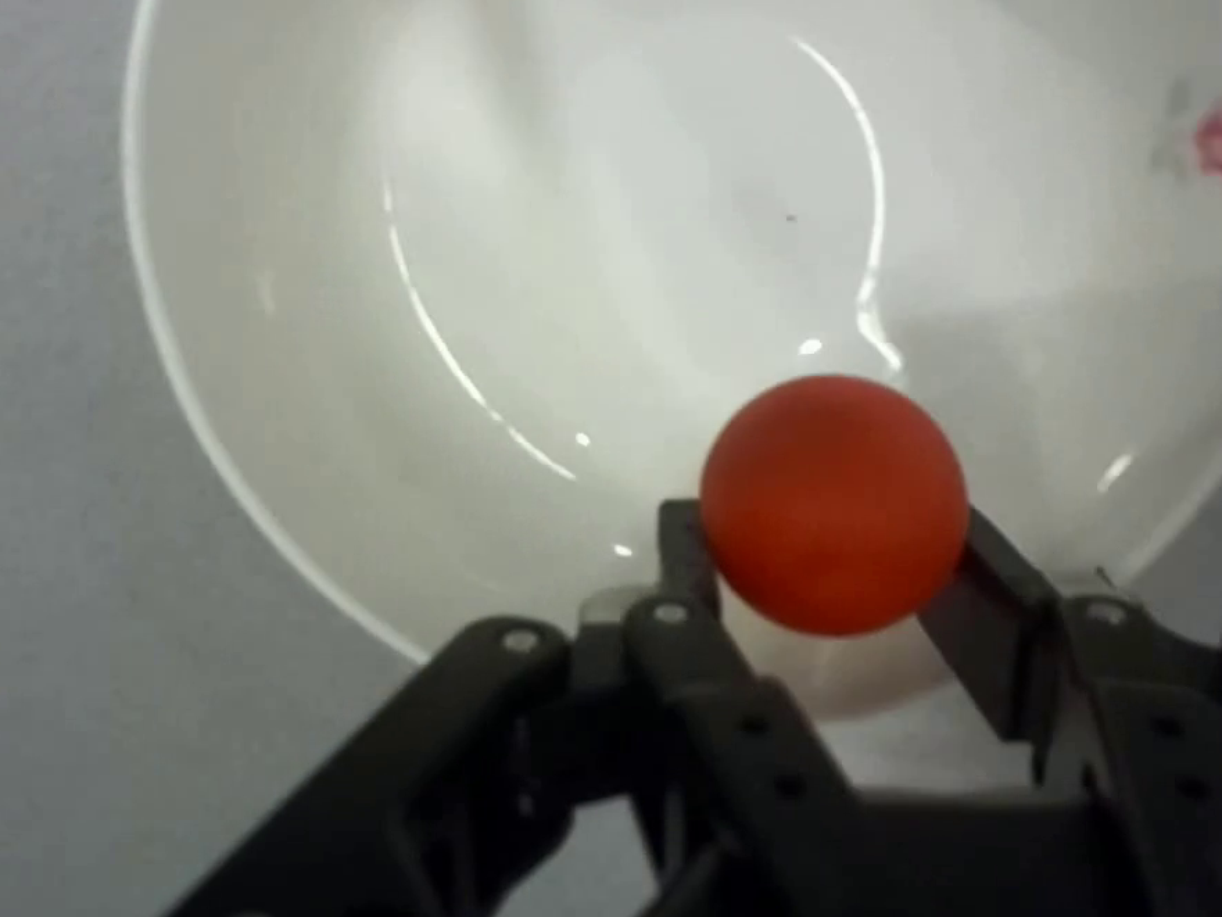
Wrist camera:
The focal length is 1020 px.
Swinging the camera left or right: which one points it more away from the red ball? left
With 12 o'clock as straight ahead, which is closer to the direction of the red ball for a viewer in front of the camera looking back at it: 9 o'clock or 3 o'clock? 9 o'clock
